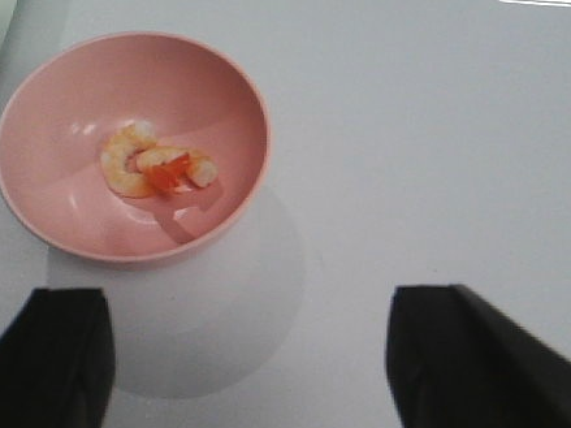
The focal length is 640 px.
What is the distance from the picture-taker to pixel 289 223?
14.14 inches

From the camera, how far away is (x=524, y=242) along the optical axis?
0.37 meters

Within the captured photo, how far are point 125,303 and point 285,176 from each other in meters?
0.12

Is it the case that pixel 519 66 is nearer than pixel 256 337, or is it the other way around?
pixel 256 337

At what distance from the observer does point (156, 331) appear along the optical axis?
0.33m

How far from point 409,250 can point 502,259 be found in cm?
5.0

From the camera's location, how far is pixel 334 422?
31.5 centimetres

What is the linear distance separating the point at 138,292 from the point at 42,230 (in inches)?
2.53

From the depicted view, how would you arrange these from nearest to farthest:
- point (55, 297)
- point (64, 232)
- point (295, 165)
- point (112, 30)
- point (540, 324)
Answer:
point (55, 297), point (64, 232), point (540, 324), point (295, 165), point (112, 30)

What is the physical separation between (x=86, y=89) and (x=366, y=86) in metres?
0.17

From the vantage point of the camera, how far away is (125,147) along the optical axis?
1.145 ft

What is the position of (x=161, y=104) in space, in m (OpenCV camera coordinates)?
(-0.070, -0.062, 0.356)

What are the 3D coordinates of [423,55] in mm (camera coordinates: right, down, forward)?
(91, -105, 424)

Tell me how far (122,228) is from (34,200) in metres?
0.05

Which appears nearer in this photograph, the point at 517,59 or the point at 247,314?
the point at 247,314

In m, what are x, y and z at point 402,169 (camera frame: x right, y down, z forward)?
(0.068, -0.026, 0.382)

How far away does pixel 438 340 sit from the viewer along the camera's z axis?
3.82 inches

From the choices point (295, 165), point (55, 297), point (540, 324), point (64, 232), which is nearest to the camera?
point (55, 297)

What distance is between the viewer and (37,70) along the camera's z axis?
1.043 ft

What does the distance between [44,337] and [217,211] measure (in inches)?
9.88

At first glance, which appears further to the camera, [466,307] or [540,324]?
[540,324]

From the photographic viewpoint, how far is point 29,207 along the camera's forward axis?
0.30m

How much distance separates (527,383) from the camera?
0.08 metres
